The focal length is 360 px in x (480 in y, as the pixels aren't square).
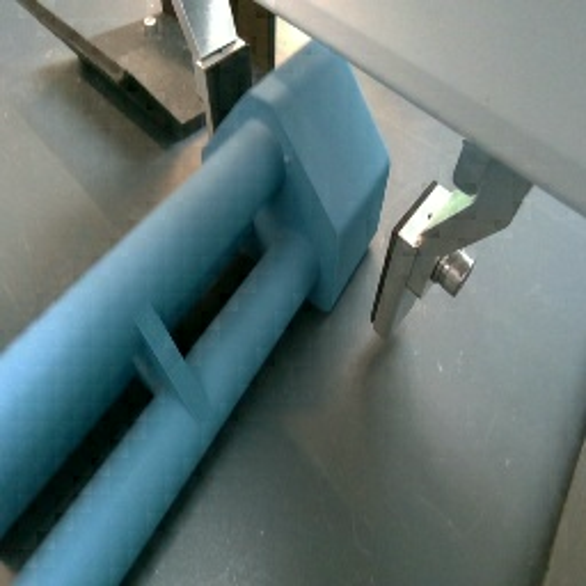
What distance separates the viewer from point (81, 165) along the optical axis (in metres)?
0.188

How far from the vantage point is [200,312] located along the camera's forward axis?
0.141m

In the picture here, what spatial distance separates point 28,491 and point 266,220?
9.2cm

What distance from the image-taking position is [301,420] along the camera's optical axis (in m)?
0.119

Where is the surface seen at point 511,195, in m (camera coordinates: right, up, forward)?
(0.052, 0.017, 0.082)

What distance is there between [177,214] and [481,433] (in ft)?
0.362

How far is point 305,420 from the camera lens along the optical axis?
0.120 metres

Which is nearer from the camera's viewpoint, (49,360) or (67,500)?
(49,360)

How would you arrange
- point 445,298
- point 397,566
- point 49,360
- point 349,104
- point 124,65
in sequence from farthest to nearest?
point 124,65
point 445,298
point 349,104
point 397,566
point 49,360

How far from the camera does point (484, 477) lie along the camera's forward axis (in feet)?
0.366

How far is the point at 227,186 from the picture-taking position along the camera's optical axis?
10.1 cm

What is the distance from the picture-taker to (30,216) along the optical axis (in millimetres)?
166

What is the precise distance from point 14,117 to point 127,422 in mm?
180

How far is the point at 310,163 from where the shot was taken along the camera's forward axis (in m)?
0.113

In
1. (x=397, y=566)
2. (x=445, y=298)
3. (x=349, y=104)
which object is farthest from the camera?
(x=445, y=298)

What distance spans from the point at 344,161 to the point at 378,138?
22mm

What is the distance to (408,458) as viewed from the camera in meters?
0.114

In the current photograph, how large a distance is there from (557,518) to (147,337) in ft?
0.406

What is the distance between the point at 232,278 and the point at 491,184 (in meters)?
0.099

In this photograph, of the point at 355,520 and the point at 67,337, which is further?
the point at 355,520

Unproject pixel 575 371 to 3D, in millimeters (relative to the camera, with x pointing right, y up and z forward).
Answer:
(109, -22, 133)

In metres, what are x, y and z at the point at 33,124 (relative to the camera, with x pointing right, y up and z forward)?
(-0.148, 0.074, 0.206)

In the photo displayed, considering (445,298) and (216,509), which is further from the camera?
(445,298)
